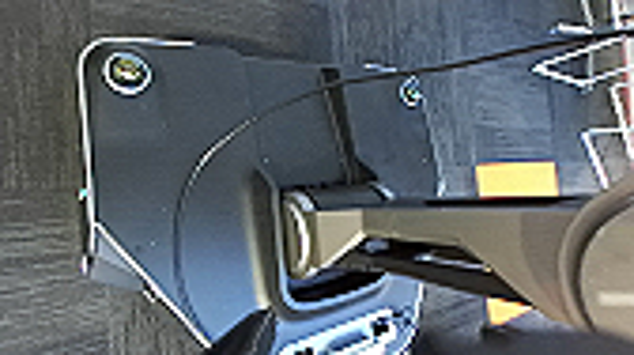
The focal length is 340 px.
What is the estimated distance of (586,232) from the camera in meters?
0.189

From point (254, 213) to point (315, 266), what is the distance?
0.122m

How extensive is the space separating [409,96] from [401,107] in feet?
0.099

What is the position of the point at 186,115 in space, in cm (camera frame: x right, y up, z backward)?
(-18.2, 10.5, -49.2)

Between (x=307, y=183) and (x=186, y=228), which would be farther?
(x=307, y=183)

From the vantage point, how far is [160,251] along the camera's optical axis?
435 mm

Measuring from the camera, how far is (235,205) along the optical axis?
0.499m

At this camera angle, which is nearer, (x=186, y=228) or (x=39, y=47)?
(x=186, y=228)

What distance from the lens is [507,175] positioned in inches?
55.99

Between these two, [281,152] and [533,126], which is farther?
[533,126]

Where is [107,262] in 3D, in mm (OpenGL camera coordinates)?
(-261, -96, -430)

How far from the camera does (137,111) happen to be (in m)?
0.458

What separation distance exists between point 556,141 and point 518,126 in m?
0.342

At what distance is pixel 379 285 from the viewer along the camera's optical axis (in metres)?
0.575

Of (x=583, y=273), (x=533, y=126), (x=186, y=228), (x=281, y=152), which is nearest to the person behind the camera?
(x=583, y=273)

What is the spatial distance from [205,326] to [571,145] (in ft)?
6.730

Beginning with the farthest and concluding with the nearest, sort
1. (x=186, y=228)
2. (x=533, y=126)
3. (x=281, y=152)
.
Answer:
(x=533, y=126)
(x=281, y=152)
(x=186, y=228)

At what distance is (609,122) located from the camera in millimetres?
2058

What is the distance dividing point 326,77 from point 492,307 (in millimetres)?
1113

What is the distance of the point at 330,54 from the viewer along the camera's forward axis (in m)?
1.004

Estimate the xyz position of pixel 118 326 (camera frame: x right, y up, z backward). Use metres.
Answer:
(-0.378, -0.272, -0.660)

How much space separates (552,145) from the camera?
1668 mm
